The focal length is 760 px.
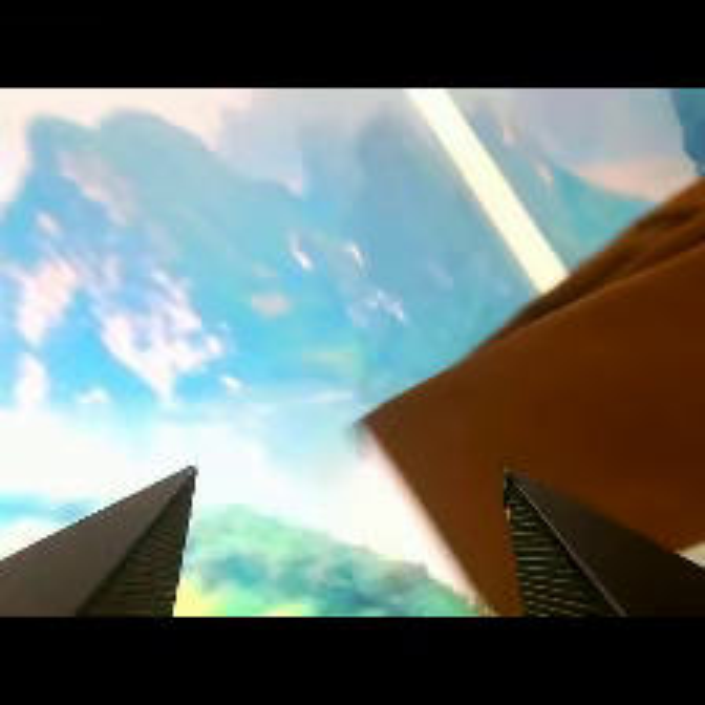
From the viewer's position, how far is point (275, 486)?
18.95 inches

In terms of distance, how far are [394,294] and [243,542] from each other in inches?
8.69

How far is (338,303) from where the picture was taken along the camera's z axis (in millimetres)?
557

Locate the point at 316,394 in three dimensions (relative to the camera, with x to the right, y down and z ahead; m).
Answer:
(-0.009, 0.021, 0.520)

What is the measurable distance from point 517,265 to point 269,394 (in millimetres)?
234

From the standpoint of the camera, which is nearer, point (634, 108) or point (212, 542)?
point (212, 542)

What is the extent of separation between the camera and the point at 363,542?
0.470m

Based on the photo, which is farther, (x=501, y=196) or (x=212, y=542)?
(x=501, y=196)

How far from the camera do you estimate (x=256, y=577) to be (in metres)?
0.449

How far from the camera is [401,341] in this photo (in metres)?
0.552

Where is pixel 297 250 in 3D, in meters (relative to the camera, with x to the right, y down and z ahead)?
(-0.024, -0.086, 0.570)

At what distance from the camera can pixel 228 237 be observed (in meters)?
0.561

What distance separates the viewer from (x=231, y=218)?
22.41 inches

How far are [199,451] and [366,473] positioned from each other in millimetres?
109

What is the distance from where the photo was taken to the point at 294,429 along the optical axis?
0.504 m

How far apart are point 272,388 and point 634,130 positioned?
0.440m

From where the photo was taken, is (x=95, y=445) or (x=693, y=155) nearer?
(x=95, y=445)

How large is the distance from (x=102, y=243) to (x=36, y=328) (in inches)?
3.14

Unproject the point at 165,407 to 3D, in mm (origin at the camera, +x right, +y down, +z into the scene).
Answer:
(-106, 28, 493)

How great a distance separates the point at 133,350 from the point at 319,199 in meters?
0.196

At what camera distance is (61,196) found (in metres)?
0.550
